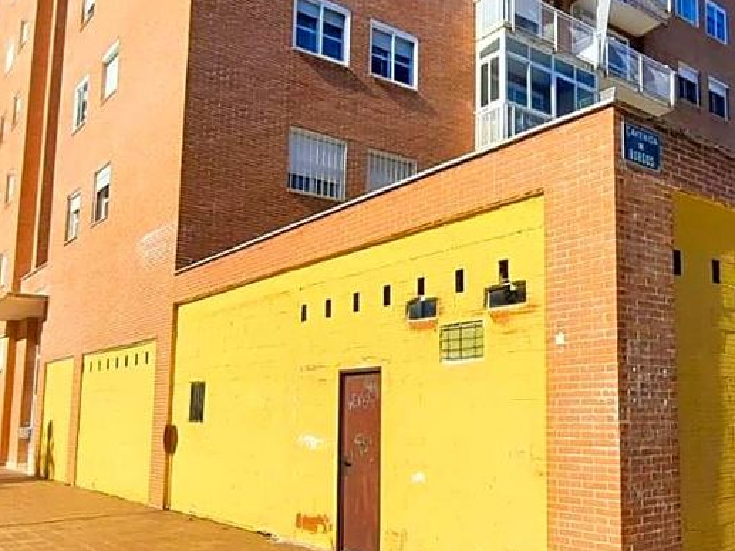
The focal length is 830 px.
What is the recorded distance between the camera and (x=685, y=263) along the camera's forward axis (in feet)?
23.2

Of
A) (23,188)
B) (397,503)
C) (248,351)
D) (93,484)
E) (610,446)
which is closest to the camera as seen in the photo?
(610,446)

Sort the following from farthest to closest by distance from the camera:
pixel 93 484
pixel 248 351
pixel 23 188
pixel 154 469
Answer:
1. pixel 23 188
2. pixel 93 484
3. pixel 154 469
4. pixel 248 351

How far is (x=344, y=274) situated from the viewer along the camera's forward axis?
9.79m

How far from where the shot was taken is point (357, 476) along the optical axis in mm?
9206

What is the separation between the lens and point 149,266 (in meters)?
15.7

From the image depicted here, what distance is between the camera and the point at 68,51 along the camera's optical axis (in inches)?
929

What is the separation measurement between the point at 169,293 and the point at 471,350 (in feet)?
26.9

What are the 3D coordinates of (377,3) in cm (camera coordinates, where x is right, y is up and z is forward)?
(30, 578, 1803)

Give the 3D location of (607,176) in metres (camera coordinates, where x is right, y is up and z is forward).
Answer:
(1.93, 0.79, 6.46)

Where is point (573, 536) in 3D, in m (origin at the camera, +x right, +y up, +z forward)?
(1.62, -2.03, 6.29)

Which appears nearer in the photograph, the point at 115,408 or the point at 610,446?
the point at 610,446

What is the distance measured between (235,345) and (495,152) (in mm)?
5821

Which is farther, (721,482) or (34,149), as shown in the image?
(34,149)

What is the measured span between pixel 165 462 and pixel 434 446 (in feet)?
24.1

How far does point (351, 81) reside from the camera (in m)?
17.2

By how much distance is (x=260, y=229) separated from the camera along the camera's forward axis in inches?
615

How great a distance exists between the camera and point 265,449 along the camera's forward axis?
36.5 feet

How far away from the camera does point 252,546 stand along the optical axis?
33.2ft

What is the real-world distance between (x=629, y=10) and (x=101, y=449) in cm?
1724

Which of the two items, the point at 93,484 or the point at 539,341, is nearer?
the point at 539,341

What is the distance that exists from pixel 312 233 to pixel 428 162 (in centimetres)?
800

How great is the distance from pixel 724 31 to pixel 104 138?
1949 cm
